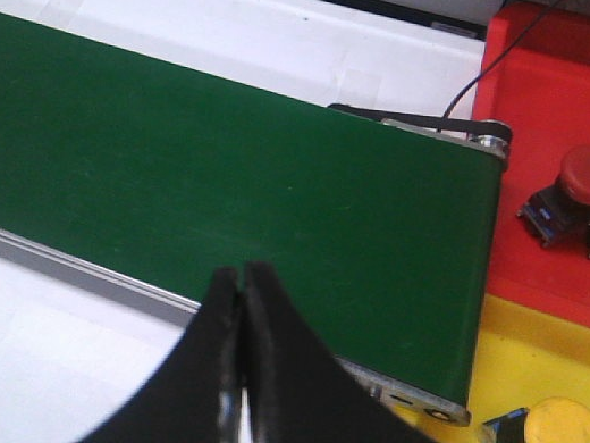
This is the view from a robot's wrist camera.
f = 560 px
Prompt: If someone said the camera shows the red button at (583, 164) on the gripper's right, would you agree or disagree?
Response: agree

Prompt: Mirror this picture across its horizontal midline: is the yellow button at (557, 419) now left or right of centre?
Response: right

